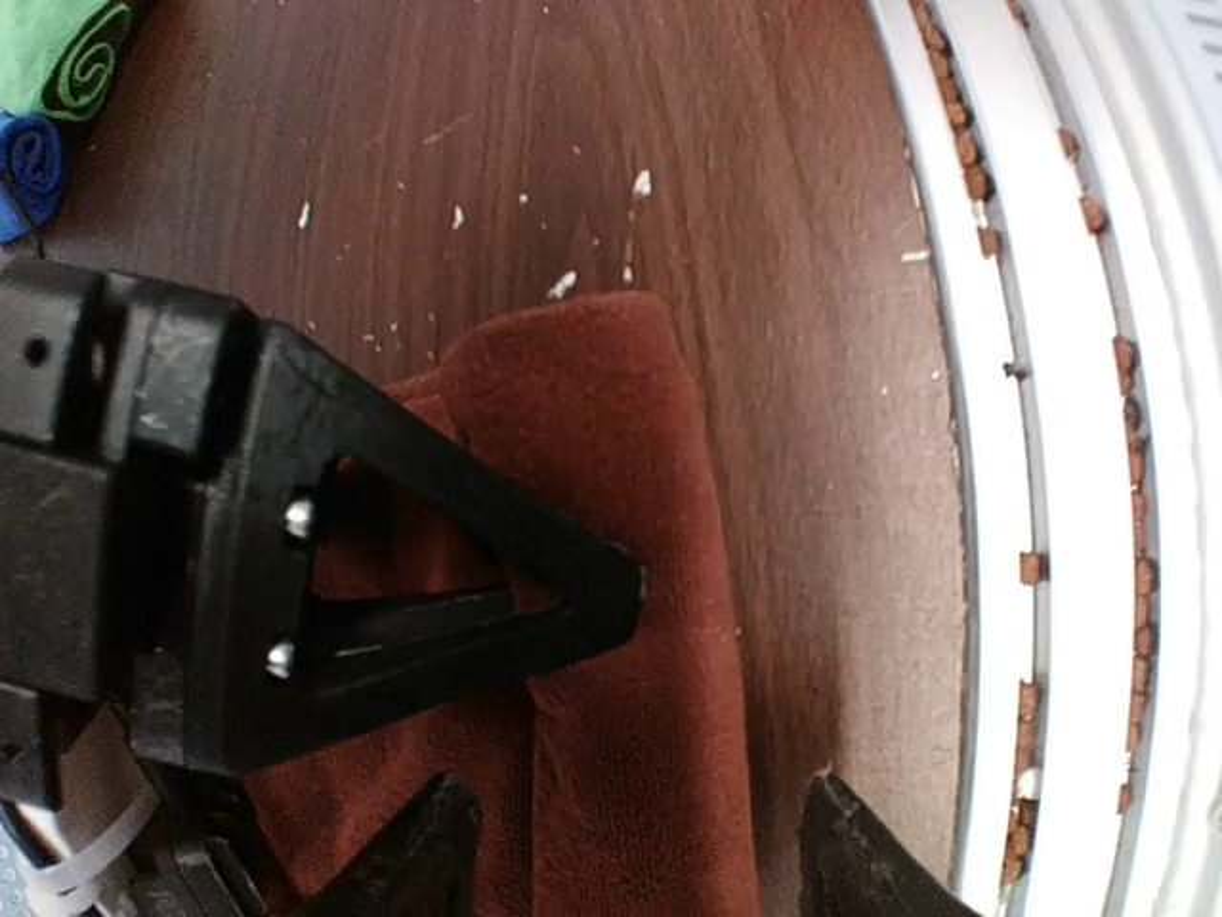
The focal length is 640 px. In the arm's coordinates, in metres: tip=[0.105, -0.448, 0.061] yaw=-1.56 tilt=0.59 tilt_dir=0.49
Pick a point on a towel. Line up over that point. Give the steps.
Towel: pixel (604, 765)
Spot straight below the gripper: (676, 754)
Gap right in the image: about -0.015 m
Gap up in the image: about -0.003 m
Image right, in the arm's axes = (cos(yaw), sin(yaw)) = (cos(-1.56), sin(-1.56)) = (0.011, -1.000)
Image up, in the arm's axes = (-sin(yaw), cos(yaw)) = (1.000, 0.011)
Move = gap right * image right + gap up * image up = -0.015 * (0.011, -1.000) + (-0.003) * (1.000, 0.011) = (-0.003, 0.015) m
Target = tip + move = (0.105, -0.448) + (-0.003, 0.015) = (0.102, -0.433) m
Distance to move = sqrt((-0.003)^2 + 0.015^2) = 0.015 m
Lined up before moving (within 0.02 m)? 0.015 < 0.02, so yes
